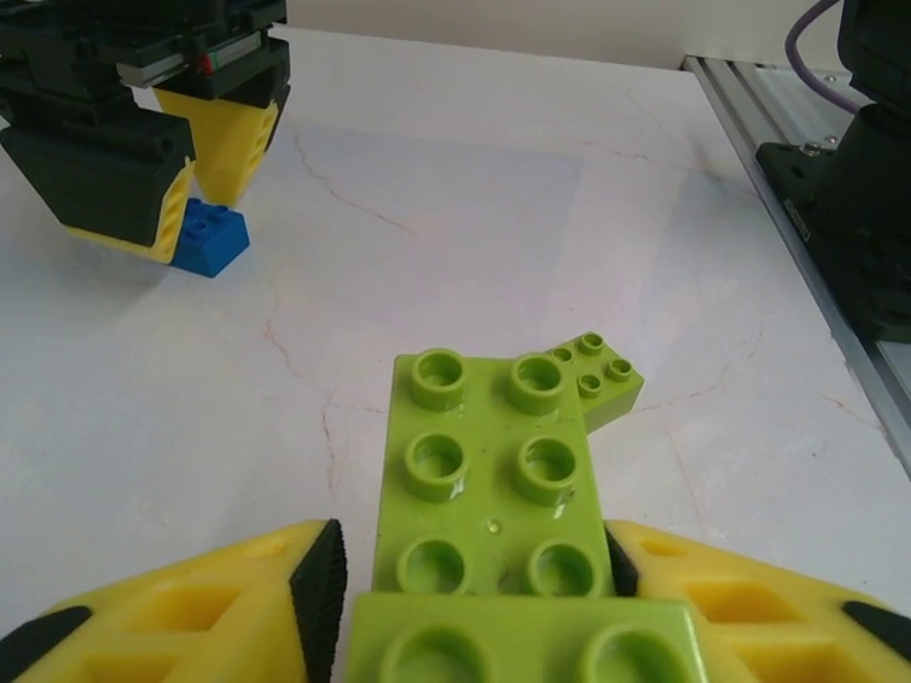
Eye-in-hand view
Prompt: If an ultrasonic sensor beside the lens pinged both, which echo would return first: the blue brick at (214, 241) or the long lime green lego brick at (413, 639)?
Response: the long lime green lego brick

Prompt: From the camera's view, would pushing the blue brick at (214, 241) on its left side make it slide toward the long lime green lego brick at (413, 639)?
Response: yes

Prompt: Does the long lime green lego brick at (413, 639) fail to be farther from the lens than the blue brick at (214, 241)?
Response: yes

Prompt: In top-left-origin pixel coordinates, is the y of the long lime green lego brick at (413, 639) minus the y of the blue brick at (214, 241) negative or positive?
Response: positive

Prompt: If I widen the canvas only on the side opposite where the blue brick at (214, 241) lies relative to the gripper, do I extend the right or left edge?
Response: right

